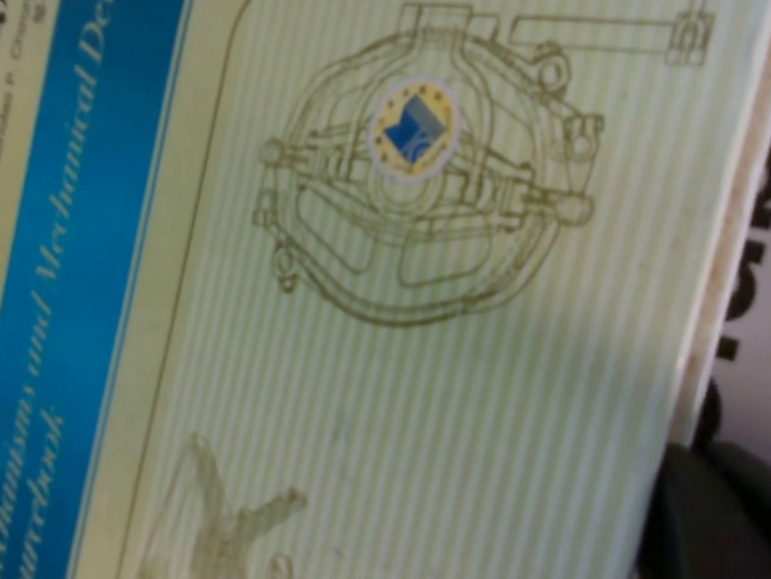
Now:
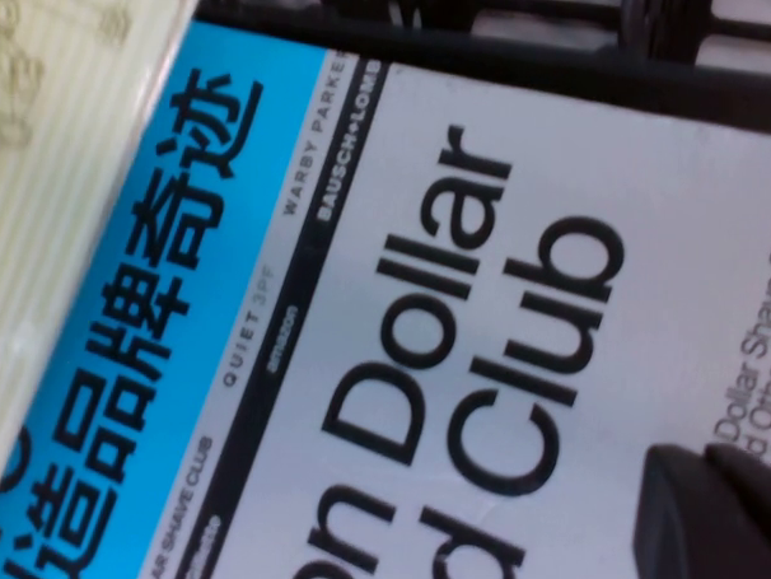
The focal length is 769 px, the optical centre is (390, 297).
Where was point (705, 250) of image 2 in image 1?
out of view
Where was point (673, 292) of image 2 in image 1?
out of view
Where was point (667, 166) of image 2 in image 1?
out of view
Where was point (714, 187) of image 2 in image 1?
out of view
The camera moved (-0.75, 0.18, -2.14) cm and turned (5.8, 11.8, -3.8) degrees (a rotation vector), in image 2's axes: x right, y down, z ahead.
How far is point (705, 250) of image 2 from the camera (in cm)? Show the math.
Match in image 1: out of view, so can't triangulate
Depth by eye ≈ 15.1 cm
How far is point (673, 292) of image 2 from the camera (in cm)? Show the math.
Match in image 1: out of view, so can't triangulate
Depth by eye ≈ 15.1 cm
